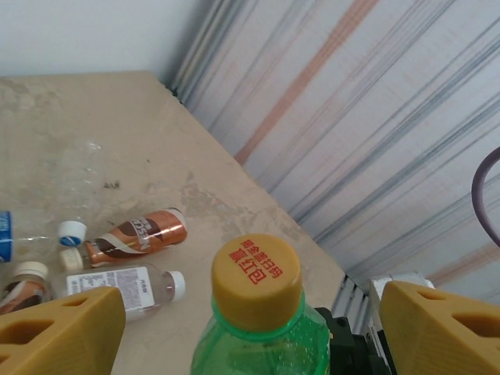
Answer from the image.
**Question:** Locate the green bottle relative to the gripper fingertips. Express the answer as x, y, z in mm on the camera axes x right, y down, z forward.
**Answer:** (4, 12, 3)

